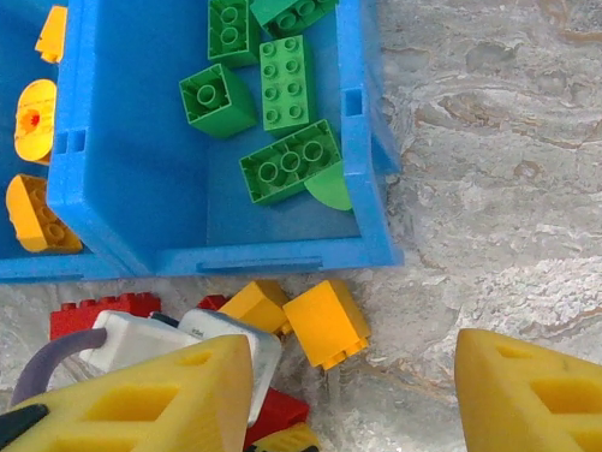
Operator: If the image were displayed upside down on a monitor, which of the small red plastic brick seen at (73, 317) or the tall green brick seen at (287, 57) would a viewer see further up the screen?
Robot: The small red plastic brick.
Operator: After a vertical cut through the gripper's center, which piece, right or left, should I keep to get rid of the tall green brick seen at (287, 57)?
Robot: Right.
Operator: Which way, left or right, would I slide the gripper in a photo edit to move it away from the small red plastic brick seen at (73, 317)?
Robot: Right.
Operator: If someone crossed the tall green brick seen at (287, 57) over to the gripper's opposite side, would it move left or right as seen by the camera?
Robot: Right.
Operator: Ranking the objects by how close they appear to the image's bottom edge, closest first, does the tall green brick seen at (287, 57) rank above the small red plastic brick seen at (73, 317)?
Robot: No.
